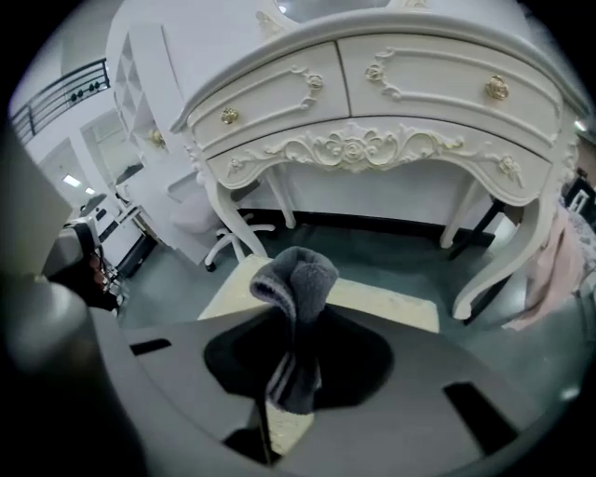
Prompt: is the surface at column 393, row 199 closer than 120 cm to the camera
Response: Yes.

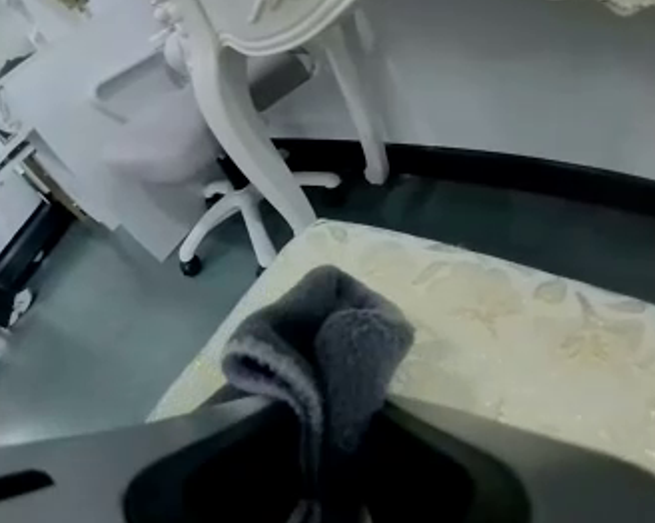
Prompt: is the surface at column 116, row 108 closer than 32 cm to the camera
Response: No.

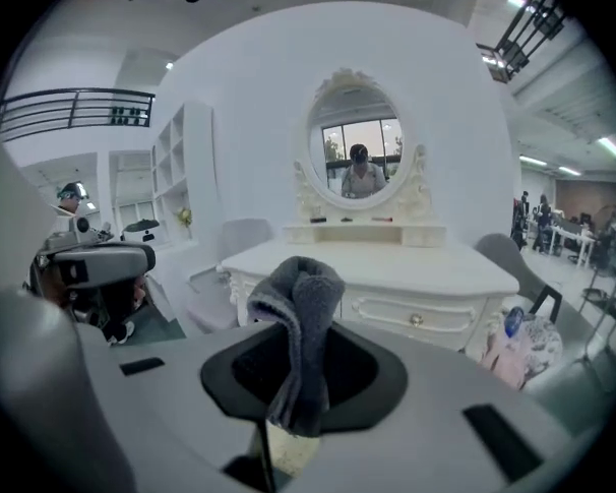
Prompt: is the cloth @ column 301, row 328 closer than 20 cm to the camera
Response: Yes.

